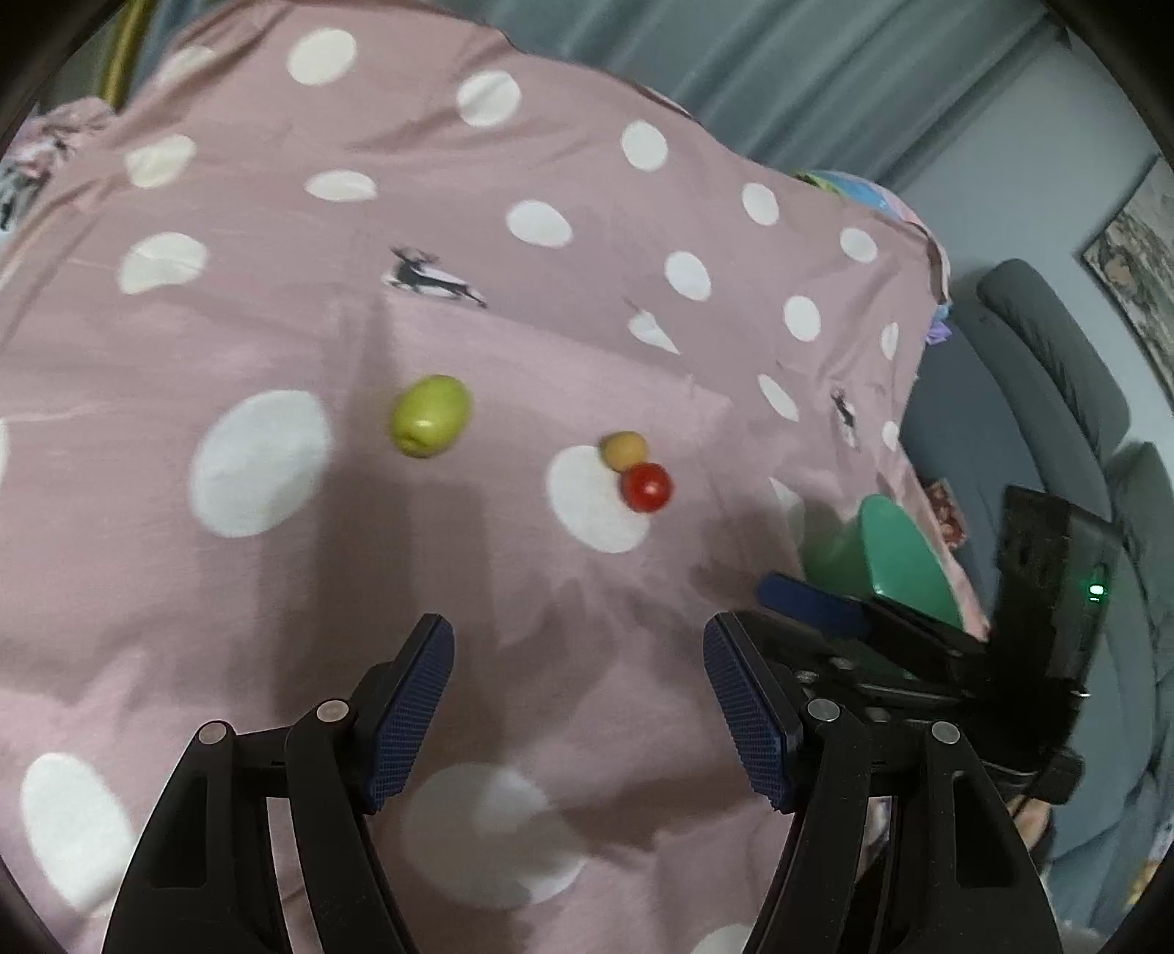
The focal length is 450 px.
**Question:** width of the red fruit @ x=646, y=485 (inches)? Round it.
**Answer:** 1 inch

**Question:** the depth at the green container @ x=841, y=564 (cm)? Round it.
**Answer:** 26 centimetres

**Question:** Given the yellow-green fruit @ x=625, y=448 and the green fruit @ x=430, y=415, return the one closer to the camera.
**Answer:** the green fruit

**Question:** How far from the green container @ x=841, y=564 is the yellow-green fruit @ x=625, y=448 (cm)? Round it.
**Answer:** 16 centimetres

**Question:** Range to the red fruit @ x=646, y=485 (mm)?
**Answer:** 261 millimetres

